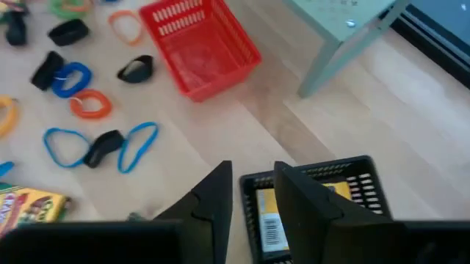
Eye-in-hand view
Poking the yellow cardboard crayon box at pixel (31, 205) so it moves toward the image's vertical centre line: right or left side?
Answer: left
Which side edge of the image is the yellow cardboard crayon box at pixel (31, 205) close to, left or right?
Answer: left
